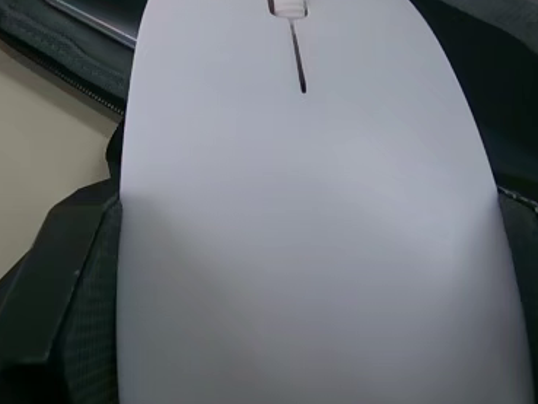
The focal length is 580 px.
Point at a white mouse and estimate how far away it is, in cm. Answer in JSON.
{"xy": [324, 334], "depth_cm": 6.6}
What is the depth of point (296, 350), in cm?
6.6
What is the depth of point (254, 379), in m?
0.065
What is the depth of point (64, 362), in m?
0.056
